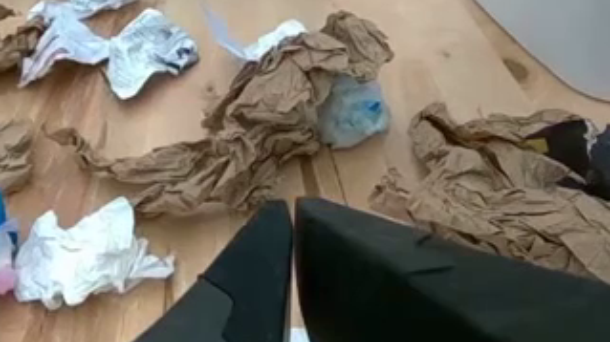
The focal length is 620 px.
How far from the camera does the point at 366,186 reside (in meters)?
0.320

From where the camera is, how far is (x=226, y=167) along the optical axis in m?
0.311

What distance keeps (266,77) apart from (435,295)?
0.927 feet

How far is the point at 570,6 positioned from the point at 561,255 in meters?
0.161

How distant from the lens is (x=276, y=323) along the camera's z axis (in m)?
0.067

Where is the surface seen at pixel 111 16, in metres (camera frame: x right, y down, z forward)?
(-0.164, -0.131, 0.503)

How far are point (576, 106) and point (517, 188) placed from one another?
9.1 centimetres

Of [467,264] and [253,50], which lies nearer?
[467,264]

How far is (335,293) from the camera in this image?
7.3 centimetres

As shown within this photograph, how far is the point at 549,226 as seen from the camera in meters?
0.246

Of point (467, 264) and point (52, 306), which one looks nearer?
point (467, 264)

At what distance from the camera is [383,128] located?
348mm

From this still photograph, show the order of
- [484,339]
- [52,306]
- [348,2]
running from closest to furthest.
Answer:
[484,339] → [52,306] → [348,2]

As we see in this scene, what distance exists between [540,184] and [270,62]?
14.9cm

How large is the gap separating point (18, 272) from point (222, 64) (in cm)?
20.4

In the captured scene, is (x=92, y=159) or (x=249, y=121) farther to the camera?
(x=92, y=159)

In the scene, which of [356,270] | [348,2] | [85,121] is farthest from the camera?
[348,2]

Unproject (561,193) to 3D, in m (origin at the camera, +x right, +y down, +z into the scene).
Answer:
(0.099, 0.008, 0.256)

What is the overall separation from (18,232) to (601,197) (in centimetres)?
26.9

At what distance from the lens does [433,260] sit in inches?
2.92

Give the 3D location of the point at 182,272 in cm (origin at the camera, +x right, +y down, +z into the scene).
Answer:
(-5.8, 4.7, 29.0)

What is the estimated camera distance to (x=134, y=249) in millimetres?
283

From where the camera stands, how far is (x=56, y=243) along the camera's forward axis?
0.289 meters
